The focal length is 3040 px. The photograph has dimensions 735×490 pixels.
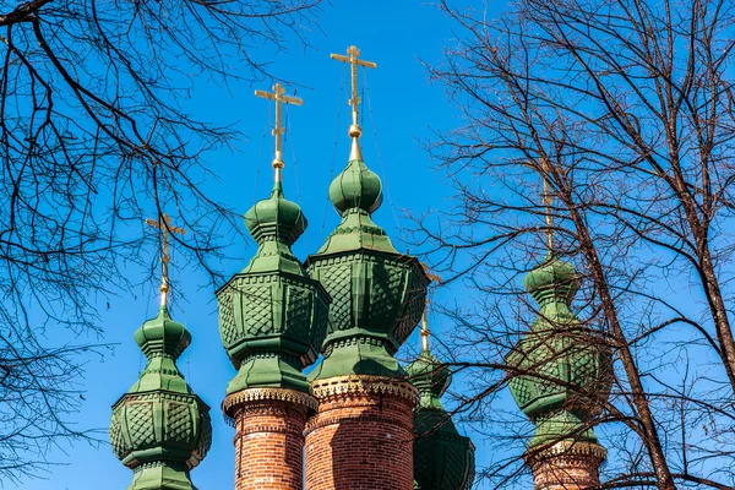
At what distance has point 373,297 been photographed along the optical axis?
133 feet

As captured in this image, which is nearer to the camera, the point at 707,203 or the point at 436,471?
the point at 707,203

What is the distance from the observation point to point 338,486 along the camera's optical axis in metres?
37.4

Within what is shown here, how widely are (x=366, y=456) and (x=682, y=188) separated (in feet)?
65.4

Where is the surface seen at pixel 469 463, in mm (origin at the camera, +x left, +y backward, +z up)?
(-1504, -44719, -3216)

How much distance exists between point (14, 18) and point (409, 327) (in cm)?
2660

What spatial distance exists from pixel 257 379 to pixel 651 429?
2042 centimetres

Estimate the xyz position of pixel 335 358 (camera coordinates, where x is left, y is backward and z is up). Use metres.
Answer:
(0.43, -40.34, -1.50)

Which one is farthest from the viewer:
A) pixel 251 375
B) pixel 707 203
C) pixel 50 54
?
pixel 251 375

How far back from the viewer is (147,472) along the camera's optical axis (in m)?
44.3

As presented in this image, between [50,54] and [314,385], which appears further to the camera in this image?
[314,385]

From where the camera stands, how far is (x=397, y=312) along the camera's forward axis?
40500mm

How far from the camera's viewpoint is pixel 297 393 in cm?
3772

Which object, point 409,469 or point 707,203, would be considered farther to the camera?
point 409,469

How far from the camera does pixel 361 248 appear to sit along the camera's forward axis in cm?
4084

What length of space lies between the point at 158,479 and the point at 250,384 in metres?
6.42

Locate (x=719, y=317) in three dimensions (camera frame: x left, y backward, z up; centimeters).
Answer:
(-201, -1737, -42)

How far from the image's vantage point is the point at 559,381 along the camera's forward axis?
18.1 m

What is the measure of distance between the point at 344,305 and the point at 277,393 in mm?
3417

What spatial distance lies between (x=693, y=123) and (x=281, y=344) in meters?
20.5

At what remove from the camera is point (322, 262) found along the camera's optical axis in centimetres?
4131

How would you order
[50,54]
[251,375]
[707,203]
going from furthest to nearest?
[251,375] → [707,203] → [50,54]

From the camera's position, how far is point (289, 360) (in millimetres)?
38937
